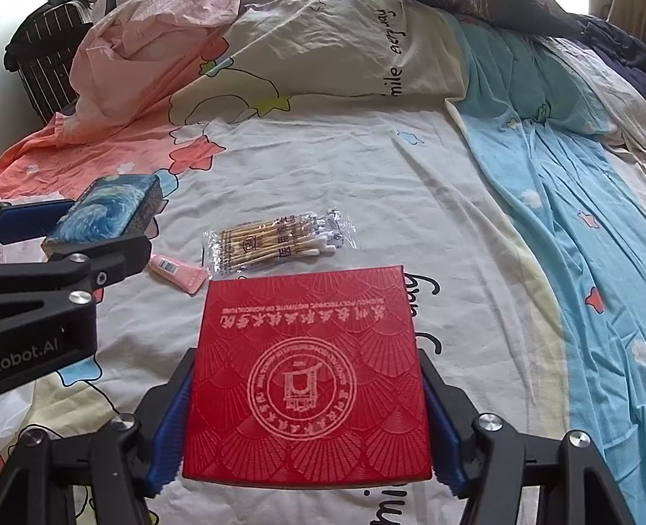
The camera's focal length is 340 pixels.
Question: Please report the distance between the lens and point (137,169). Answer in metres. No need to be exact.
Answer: Somewhere near 0.40 m.

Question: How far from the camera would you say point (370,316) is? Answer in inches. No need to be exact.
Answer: Approximately 4 in.

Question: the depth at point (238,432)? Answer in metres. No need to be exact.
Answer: Its depth is about 0.08 m.

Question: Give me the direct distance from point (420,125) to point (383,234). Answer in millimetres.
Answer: It's about 216 mm.

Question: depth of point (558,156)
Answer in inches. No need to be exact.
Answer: It's about 15 in away.

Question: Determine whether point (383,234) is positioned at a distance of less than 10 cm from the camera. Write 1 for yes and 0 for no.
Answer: 0

